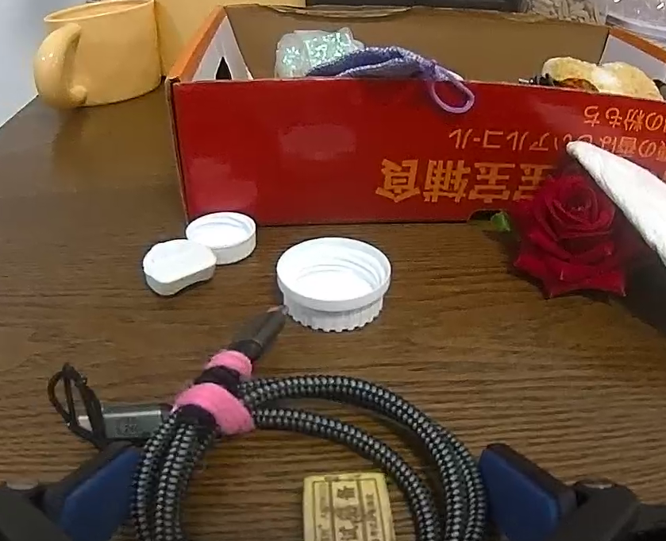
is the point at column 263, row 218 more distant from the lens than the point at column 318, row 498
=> Yes
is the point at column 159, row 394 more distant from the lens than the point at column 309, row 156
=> No
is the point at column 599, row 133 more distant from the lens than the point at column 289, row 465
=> Yes
